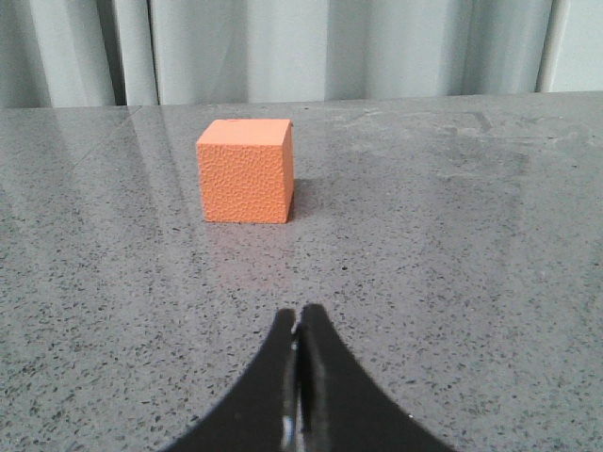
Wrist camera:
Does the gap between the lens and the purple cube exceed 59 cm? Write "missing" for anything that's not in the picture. missing
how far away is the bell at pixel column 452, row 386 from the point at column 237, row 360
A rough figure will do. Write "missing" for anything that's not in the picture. missing
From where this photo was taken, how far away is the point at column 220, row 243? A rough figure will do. 31 cm
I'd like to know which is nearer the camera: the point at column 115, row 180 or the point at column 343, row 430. the point at column 343, row 430
